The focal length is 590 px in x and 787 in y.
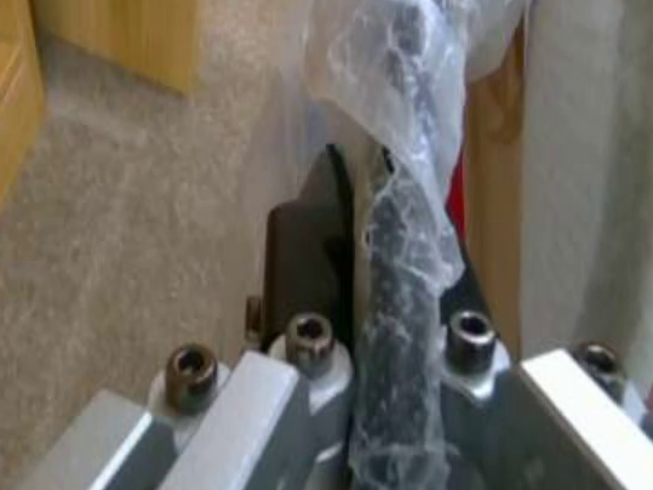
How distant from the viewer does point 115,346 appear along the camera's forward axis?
50.5cm

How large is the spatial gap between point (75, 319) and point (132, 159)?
13.1cm

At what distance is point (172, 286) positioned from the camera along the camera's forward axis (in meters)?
0.537

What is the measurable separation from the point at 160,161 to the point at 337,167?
47.5cm

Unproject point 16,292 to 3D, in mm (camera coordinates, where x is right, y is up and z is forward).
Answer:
(-266, -31, 495)

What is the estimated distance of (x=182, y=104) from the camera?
1.982 ft

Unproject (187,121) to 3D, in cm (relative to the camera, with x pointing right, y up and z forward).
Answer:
(-14.4, 9.5, 59.9)

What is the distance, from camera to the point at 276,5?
0.685m

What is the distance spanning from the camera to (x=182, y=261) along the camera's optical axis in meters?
0.548

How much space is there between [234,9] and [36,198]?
273mm

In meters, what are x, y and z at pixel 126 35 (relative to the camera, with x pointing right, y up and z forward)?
(-0.196, 0.154, 0.563)

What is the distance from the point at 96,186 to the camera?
0.547 meters

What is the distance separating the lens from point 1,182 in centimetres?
50.3

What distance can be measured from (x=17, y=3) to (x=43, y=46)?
141 mm

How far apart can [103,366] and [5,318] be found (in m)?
0.087

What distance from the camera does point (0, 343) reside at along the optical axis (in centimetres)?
47.8

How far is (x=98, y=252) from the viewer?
0.528 m
